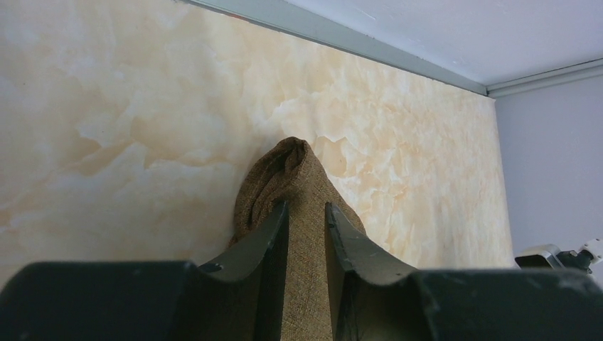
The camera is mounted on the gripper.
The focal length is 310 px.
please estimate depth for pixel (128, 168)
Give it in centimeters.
about 11.6 cm
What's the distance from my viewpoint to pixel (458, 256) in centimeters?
about 40.4 cm
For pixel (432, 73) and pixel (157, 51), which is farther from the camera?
pixel (432, 73)
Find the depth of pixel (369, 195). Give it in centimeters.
about 24.6 cm
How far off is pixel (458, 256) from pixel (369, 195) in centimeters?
about 23.7 cm
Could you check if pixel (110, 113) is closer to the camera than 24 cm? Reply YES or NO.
YES
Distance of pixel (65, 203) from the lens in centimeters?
about 10.1 cm
